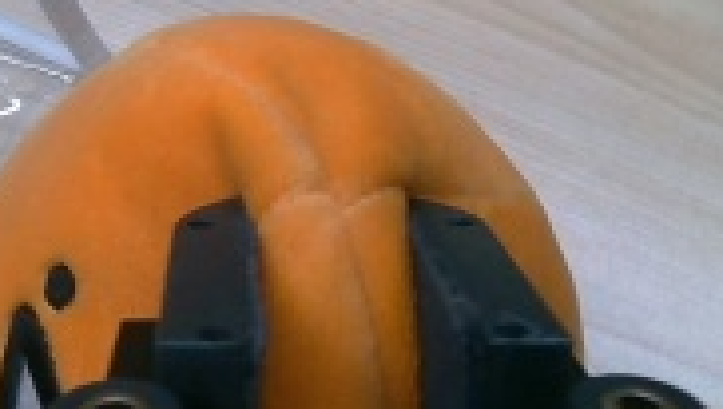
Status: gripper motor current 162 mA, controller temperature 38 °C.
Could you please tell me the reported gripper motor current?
162 mA
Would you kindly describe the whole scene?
A black two-fingered gripper is pinching a soft, rounded orange object, creasing its surface. The object has black markings on its left side, and behind it is a pale surface with a light wood-like grain. Part of a greyish, curved item is visible in the top left corner.
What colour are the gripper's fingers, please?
Black
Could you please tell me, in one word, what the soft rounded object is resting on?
Table
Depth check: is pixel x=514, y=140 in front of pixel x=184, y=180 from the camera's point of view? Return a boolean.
False
